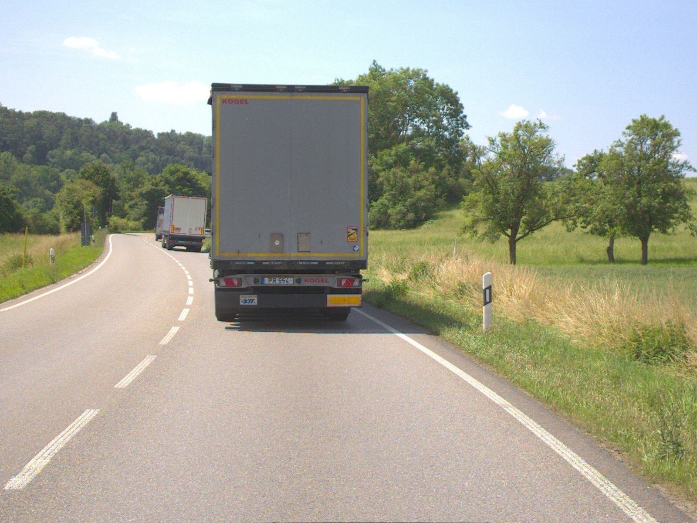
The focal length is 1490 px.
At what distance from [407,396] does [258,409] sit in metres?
1.76

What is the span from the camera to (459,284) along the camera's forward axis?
32980 millimetres

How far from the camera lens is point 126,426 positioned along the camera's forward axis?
1205cm

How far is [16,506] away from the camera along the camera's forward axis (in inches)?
337

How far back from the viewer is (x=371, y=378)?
16.3 m

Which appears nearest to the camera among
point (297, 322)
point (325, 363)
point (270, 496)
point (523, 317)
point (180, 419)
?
point (270, 496)

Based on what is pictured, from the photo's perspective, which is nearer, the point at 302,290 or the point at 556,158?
the point at 302,290

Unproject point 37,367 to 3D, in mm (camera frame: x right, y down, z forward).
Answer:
(-3569, 1212, 17192)

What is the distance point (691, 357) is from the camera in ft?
53.3

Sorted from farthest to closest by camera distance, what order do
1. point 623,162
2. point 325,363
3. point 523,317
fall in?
1. point 623,162
2. point 523,317
3. point 325,363

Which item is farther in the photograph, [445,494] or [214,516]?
[445,494]

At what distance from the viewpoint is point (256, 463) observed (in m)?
10.1

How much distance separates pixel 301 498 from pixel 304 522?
2.56 ft

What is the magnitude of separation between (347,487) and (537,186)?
174 ft

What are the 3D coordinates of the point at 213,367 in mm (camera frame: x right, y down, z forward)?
(-1575, 1229, 17448)

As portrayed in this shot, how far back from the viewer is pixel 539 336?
2042 centimetres

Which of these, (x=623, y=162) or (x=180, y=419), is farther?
(x=623, y=162)

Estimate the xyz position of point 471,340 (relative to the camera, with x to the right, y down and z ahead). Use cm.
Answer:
(177, 112, 2139)

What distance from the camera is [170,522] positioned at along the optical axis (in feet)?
26.4

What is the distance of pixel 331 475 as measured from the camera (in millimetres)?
9699

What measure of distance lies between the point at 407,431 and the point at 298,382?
3994 millimetres

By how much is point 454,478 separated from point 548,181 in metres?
52.4

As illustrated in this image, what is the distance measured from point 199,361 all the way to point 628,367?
5223 millimetres
